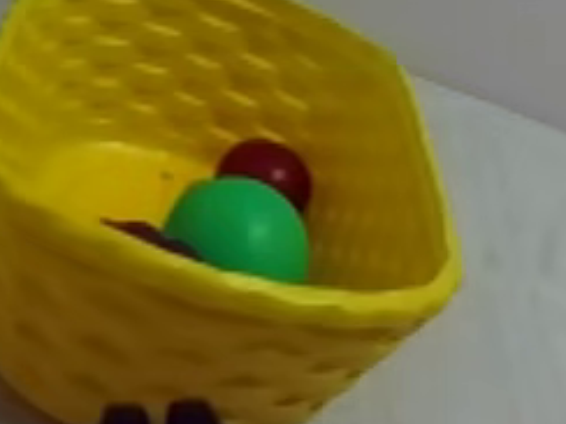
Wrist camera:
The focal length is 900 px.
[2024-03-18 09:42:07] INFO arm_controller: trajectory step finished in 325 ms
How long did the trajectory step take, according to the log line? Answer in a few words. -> 325 ms
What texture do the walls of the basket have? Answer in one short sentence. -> The walls have a bumpy, woven-looking pattern.
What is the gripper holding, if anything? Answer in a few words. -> Nothing that can be seen
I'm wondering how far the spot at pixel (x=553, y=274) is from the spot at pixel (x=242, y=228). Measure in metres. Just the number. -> 0.181
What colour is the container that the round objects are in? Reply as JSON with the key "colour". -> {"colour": "yellow"}
